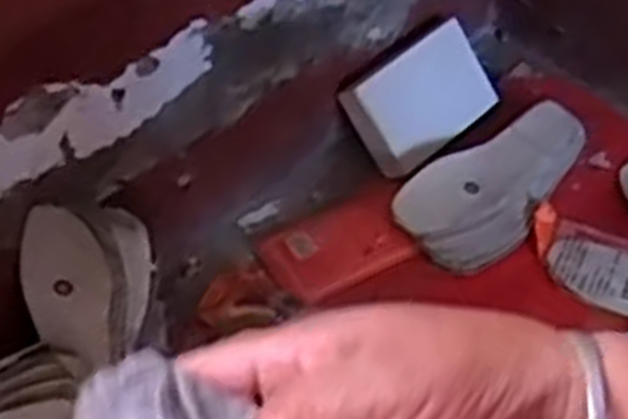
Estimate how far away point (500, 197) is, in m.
1.101
